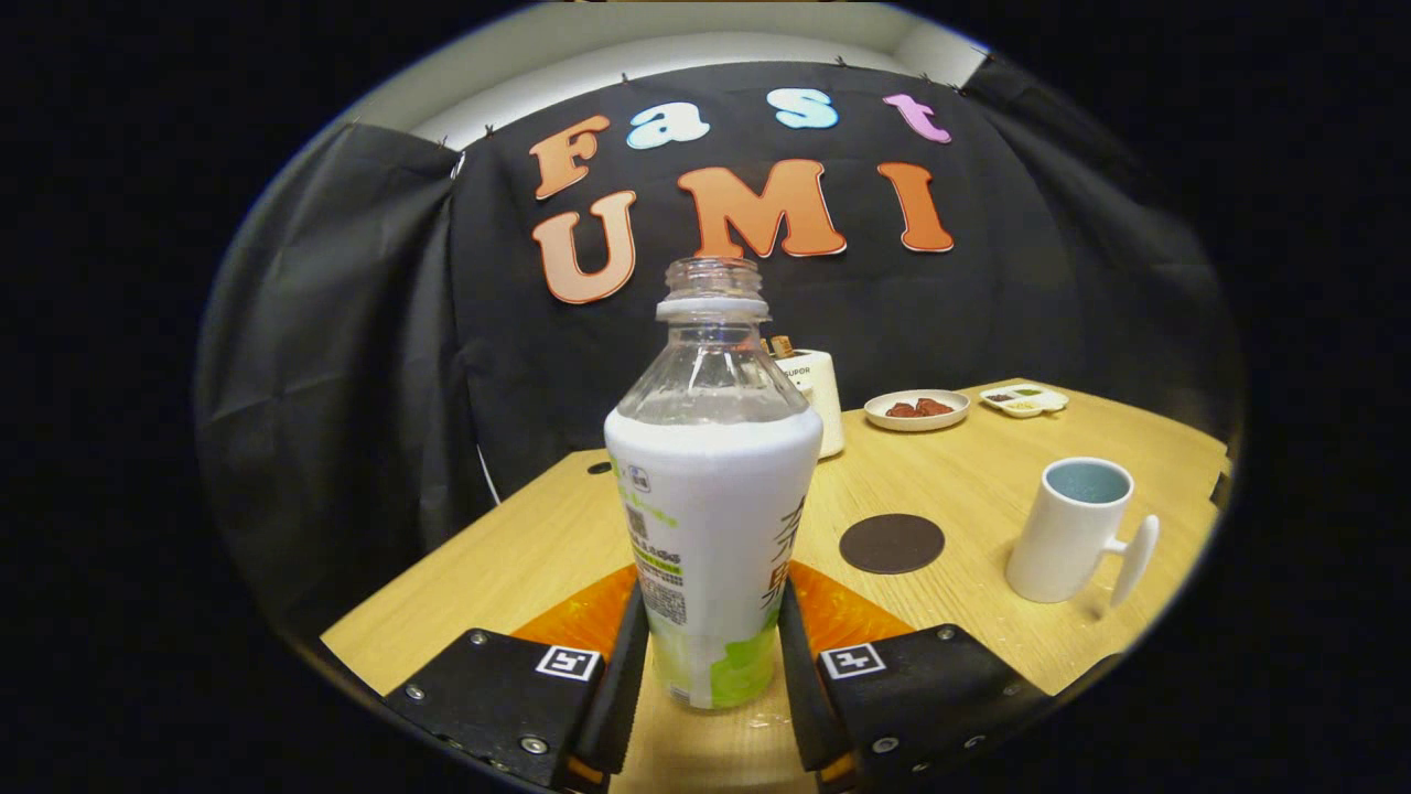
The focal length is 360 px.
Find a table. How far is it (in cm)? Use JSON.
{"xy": [529, 551], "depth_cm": 37.2}
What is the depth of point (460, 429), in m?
0.722
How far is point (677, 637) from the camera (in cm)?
10.4
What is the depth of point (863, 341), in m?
0.700
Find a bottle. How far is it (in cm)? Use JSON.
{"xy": [710, 496], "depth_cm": 8.0}
